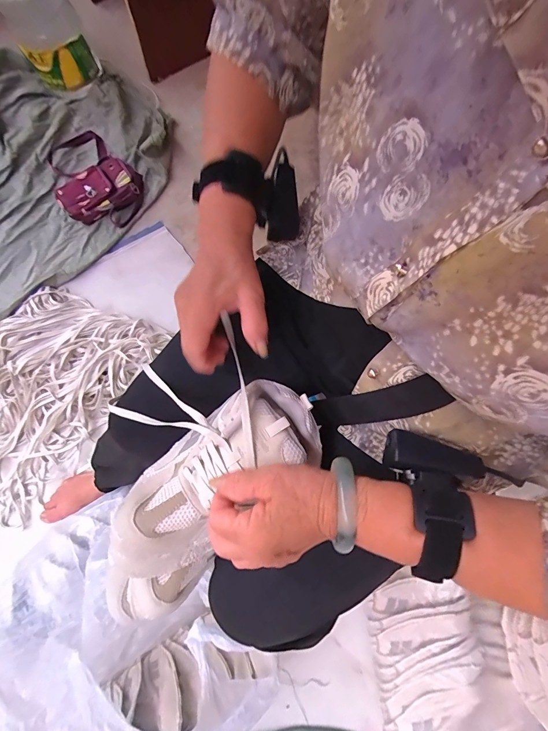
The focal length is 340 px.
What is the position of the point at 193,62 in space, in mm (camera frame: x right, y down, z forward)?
(-245, -921, 1034)

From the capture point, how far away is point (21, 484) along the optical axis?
739 millimetres

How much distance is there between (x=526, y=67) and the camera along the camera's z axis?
0.13m

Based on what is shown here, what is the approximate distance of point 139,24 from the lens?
0.83 m

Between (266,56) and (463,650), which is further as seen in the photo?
(463,650)

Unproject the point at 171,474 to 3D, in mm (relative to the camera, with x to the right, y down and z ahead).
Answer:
(-105, 112, 349)

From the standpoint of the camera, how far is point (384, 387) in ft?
0.96

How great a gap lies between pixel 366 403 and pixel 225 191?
0.22 meters

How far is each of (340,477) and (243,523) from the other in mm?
76

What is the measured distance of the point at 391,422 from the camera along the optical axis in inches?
12.11

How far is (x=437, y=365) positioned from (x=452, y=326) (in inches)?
1.30

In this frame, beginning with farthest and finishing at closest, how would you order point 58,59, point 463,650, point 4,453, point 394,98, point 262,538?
1. point 58,59
2. point 4,453
3. point 463,650
4. point 262,538
5. point 394,98

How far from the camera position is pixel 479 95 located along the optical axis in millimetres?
158

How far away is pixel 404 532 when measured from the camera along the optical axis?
22.1 centimetres

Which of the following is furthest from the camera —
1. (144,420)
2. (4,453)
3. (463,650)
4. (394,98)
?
(4,453)

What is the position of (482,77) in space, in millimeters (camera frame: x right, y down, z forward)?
(95, -131, 155)

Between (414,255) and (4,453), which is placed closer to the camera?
(414,255)

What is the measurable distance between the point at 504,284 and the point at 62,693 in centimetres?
57.0

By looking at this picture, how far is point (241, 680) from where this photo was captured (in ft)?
1.64

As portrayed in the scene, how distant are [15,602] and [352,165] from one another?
0.72 m

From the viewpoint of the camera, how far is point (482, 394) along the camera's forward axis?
206mm

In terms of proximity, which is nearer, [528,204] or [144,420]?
[528,204]

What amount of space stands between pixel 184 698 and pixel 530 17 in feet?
2.61
